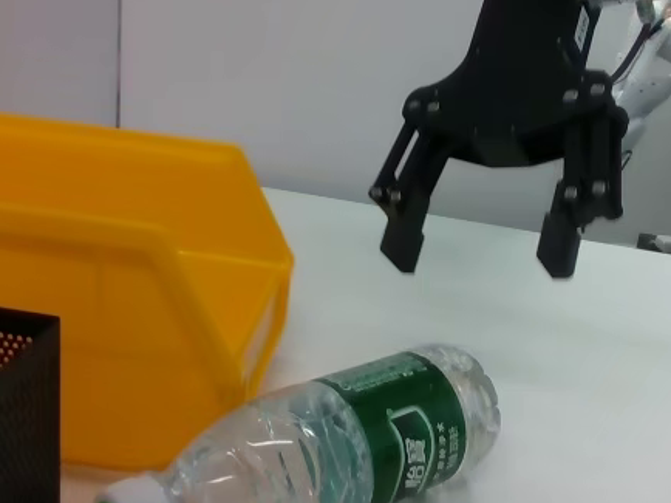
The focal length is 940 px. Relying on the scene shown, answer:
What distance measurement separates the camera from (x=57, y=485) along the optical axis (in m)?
0.325

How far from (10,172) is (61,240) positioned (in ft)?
0.490

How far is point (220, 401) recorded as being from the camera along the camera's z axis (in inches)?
15.67

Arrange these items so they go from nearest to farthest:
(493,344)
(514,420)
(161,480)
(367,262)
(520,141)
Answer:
(161,480) → (520,141) → (514,420) → (493,344) → (367,262)

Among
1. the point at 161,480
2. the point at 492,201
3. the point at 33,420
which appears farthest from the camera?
the point at 492,201

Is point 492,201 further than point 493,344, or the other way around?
point 492,201

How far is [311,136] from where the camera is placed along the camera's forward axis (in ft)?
2.785

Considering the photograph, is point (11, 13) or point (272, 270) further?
point (11, 13)

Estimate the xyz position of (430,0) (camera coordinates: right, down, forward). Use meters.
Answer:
(0.080, -0.212, 0.791)

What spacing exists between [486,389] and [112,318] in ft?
0.534

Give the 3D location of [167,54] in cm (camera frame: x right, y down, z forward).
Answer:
(-15.0, -17.7, 84.9)

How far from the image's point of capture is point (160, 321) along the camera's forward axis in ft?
1.261

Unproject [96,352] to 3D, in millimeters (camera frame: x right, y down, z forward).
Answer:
(-98, 41, 395)

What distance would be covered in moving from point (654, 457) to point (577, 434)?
1.53 inches

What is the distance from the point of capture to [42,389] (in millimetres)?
301

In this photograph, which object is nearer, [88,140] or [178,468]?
[178,468]

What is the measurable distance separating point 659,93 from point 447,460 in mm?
1597

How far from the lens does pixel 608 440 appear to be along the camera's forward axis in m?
0.483

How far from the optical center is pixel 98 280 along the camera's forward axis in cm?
38.0

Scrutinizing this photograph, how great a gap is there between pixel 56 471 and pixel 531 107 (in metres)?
0.231

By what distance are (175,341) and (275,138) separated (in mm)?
489

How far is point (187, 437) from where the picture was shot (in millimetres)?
407

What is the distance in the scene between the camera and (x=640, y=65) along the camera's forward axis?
1.833 meters
